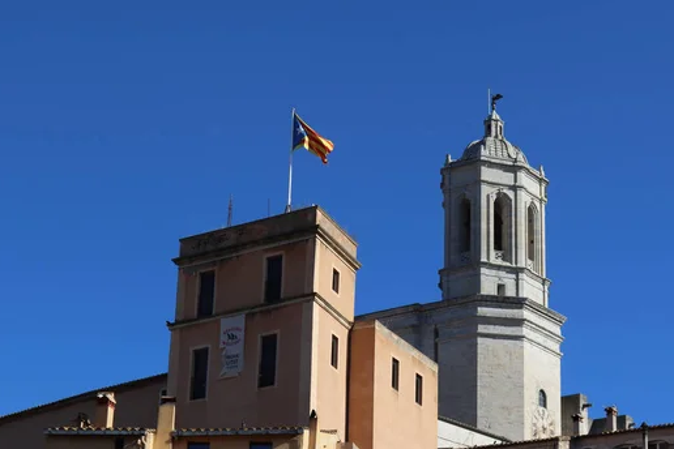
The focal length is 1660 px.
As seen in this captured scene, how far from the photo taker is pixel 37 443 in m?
64.7

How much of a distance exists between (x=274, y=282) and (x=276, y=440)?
32.6ft

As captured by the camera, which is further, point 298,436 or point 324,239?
point 324,239

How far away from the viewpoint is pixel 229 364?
5830 centimetres

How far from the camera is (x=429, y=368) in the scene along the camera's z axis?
64.2 m

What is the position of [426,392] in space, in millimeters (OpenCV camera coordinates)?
(3433, 6441, 63578)

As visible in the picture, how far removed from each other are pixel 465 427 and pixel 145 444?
29.5m

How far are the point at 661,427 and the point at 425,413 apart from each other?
8822 millimetres

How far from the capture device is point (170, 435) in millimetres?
50736

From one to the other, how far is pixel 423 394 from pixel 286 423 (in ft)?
29.9

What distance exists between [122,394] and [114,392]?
33 cm

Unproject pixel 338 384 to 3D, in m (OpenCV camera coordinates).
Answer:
(0.07, 5.63, 58.30)

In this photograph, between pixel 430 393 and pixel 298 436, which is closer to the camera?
pixel 298 436

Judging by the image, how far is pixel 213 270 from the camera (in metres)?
60.6

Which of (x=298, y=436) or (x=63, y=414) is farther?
(x=63, y=414)

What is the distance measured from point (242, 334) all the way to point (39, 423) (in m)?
11.4

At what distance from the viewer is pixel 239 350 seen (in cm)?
5824

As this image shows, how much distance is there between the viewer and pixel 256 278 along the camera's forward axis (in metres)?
59.2

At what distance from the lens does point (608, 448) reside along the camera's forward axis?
63603mm

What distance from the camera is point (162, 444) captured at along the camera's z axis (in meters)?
50.5

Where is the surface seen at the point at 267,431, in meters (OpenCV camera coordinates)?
(-2.11, 6.26, 50.07)
